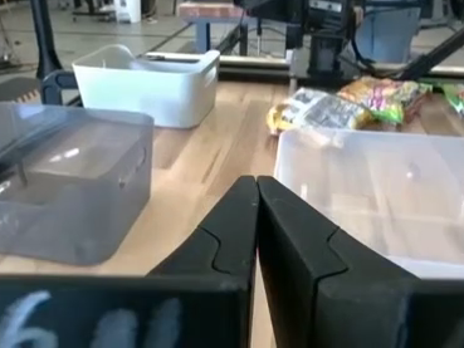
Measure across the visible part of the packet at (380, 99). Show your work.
Physical span ≈ 11.8 cm
Edge pixels: (339, 95), (419, 104)
Span in pixels = √((419 - 339)² + (104 - 95)²) = 81 px
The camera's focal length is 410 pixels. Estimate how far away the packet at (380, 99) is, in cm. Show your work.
Distance from the camera = focal length × physical span / span in pixels = 410 × 11.8 / 81 = 59.7 cm
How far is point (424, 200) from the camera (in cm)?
39.3
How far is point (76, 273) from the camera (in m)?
0.321
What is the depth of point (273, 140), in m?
0.536
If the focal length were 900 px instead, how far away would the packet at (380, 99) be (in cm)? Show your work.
Distance from the camera = focal length × physical span / span in pixels = 900 × 11.8 / 81 = 131.1 cm
